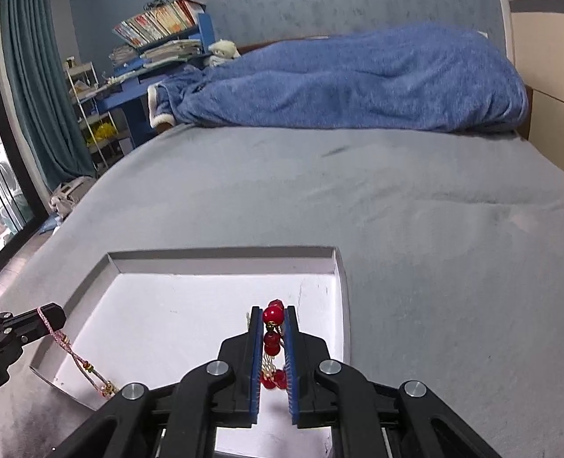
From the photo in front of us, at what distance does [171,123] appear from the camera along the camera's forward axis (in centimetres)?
94.0

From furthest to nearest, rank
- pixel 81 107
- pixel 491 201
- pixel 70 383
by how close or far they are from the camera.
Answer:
pixel 81 107
pixel 491 201
pixel 70 383

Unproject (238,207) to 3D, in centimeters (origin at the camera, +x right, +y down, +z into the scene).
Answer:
(-6.7, -3.4, 42.4)

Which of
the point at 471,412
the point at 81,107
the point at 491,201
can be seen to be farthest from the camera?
the point at 81,107

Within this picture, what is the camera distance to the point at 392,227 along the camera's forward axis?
330 mm

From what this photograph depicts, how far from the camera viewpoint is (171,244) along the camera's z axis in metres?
0.368

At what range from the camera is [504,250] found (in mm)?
257

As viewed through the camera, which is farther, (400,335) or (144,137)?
(144,137)

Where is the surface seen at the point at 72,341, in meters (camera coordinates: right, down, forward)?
(-0.240, 0.124, 0.221)

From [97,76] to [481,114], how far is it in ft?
8.133

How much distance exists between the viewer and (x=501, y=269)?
0.234 metres

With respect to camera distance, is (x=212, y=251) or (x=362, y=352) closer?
(x=362, y=352)

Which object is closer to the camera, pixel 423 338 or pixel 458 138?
pixel 423 338

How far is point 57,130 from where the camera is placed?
137.2cm

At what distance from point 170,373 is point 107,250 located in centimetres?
28.0

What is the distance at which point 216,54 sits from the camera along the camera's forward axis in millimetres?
1363

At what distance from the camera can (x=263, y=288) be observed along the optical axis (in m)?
0.268

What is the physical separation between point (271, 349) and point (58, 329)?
15.7 cm

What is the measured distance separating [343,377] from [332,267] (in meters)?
0.198

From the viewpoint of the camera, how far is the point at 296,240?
0.337m

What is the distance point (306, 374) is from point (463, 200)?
41.5 centimetres

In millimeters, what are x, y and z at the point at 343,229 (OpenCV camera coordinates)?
(78, 0, 340)

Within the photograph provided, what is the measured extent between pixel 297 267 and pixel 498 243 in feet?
0.876
